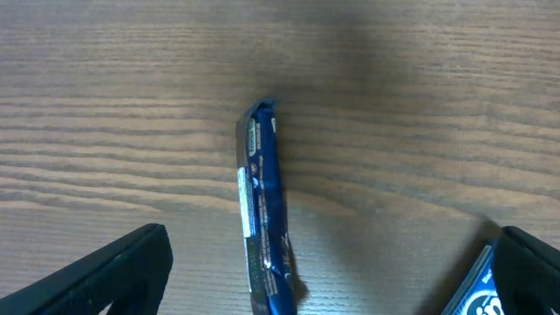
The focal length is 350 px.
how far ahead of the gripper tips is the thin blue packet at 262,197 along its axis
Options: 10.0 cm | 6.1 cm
10.0 cm
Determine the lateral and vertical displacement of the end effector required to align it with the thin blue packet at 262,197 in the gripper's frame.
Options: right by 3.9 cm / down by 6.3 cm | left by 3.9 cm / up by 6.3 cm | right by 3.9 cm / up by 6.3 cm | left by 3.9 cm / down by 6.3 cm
left by 3.9 cm / down by 6.3 cm
